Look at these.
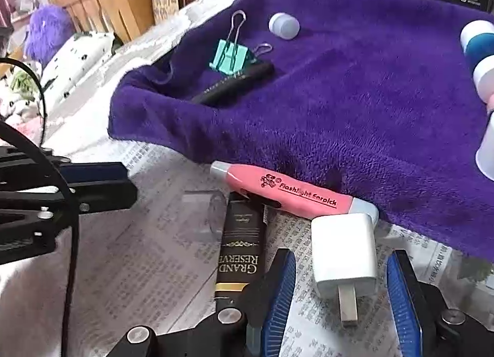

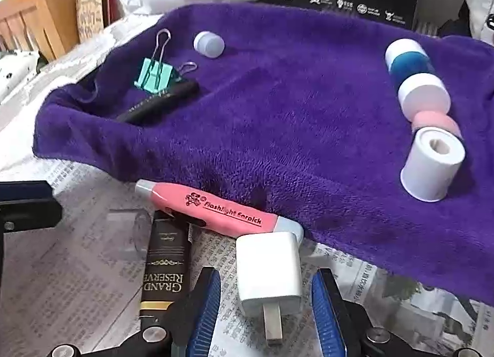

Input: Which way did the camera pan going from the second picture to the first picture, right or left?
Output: left
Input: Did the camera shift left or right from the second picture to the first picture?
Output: left
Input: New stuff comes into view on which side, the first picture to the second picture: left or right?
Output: right
